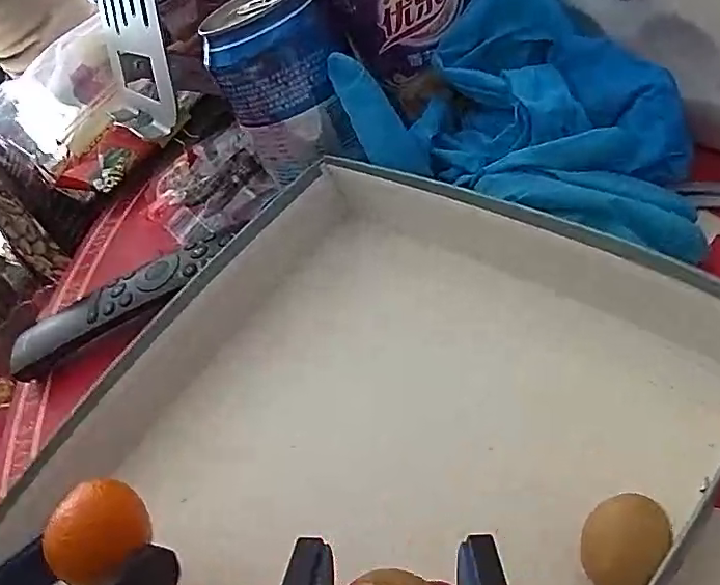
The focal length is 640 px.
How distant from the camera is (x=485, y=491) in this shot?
0.612 feet

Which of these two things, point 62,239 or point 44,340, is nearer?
point 44,340

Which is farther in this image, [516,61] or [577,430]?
[516,61]

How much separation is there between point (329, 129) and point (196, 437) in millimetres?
146

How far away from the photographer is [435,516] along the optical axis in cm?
18.8

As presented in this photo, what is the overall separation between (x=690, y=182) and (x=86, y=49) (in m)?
0.470

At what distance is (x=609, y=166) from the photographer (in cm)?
22.6

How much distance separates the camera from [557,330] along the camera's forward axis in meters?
0.217

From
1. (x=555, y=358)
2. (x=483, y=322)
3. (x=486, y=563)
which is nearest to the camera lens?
(x=486, y=563)

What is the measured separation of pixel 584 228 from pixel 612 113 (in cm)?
6.9

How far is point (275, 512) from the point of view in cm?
21.0

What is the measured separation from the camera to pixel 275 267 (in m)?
0.285

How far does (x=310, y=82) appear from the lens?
0.890 feet

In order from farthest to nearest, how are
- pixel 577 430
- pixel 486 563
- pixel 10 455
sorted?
pixel 10 455 → pixel 577 430 → pixel 486 563

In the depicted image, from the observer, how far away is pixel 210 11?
0.438m

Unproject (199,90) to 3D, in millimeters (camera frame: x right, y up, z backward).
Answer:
(-119, 153, -452)

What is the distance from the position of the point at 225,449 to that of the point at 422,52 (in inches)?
7.75

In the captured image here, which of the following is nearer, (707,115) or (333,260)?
(707,115)

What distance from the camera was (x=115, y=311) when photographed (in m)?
0.318

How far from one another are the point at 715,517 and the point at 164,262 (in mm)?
280

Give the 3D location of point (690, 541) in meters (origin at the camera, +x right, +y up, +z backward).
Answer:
(0.085, -0.062, -0.139)

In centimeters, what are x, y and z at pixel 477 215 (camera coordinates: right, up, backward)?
(4.3, 2.9, -23.3)

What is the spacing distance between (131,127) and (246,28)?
233 millimetres
